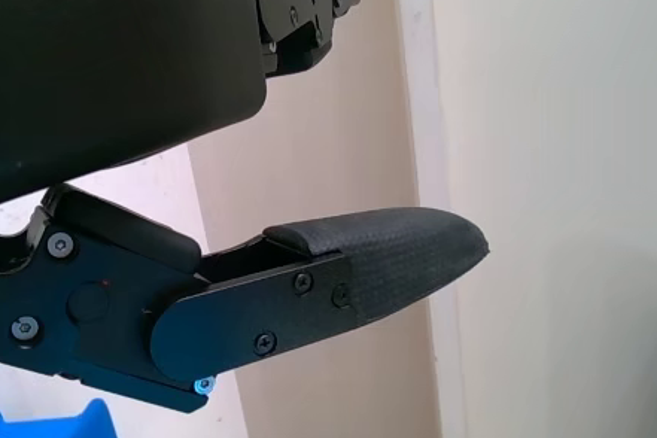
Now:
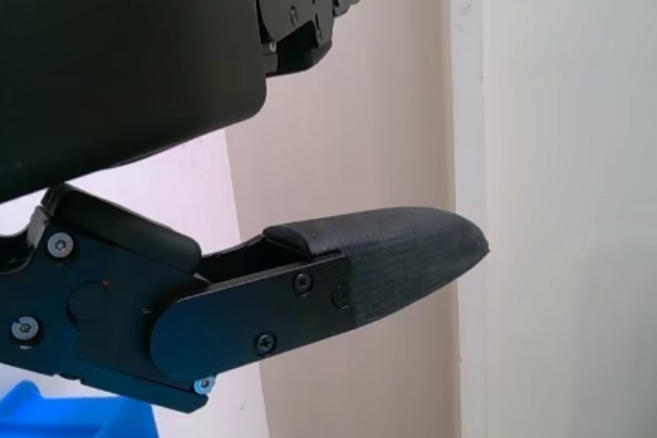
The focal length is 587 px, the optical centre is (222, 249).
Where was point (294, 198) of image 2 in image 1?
[264, 209]
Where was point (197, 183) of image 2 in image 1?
[162, 199]
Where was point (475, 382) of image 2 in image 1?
[451, 381]
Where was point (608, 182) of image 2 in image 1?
[567, 180]
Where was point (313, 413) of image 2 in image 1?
[295, 421]
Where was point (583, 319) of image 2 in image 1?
[551, 315]
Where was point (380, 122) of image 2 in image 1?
[344, 131]
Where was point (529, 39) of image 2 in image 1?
[483, 44]
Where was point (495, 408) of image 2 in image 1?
[472, 407]
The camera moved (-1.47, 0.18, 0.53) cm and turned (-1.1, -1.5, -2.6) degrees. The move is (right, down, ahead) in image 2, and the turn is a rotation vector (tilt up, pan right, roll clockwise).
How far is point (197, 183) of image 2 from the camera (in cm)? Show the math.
In image 1: (162, 199)
Lens distortion: small
Corrected for the turn = (162, 199) rotated by (1.1, 1.5, 2.6) degrees = (180, 185)
Parallax in x = 180 - 197 = -17 px
Pixels from centre = 180 - 222 = -42 px
Depth = (focal length * move right - pixels from centre * move ahead) / parallax = (587 * (-1.47) - (-42) * 0.53) / (-17) = (-862.89 - (-22.26)) / (-17) = -840.63 / (-17) = 49.4 cm
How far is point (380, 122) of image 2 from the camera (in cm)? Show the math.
In image 1: (344, 131)
Lens distortion: small
Corrected for the turn = (344, 131) rotated by (1.1, 1.5, 2.6) degrees = (366, 125)
Parallax in x = 366 - 380 = -14 px
Pixels from centre = 366 - 222 = 144 px
Depth = (focal length * move right - pixels from centre * move ahead) / parallax = (587 * (-1.47) - 144 * 0.53) / (-14) = (-862.89 - 76.32) / (-14) = -939.21 / (-14) = 67.1 cm
